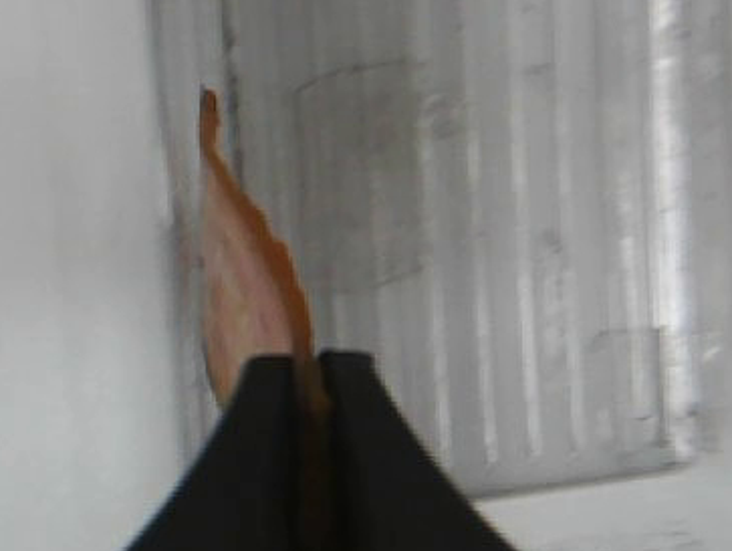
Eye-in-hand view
distance from the surface at (495, 17) to the surface at (587, 146):
0.04 metres
distance from the surface at (3, 204) to the surface at (499, 410):
0.13 metres
distance from the surface at (545, 156) to the surface at (622, 103):
0.02 metres
depth to the surface at (587, 146):
0.24 metres
the surface at (495, 17) range from camera:
0.23 metres
